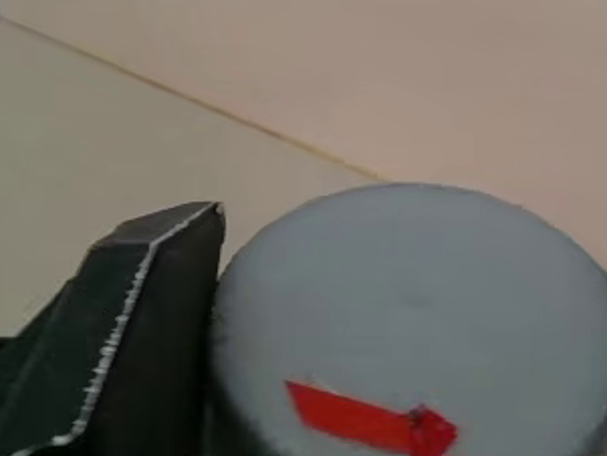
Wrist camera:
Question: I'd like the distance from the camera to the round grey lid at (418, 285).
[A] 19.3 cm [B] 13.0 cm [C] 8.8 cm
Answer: C

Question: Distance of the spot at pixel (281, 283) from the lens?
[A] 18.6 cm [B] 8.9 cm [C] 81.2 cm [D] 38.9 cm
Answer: B

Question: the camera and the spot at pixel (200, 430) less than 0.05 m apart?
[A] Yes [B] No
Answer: B

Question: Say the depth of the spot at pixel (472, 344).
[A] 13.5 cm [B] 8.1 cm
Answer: B

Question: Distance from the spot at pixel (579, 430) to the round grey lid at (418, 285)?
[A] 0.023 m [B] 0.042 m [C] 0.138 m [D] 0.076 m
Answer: A

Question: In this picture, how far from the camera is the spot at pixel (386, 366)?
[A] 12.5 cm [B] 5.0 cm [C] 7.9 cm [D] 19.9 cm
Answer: C

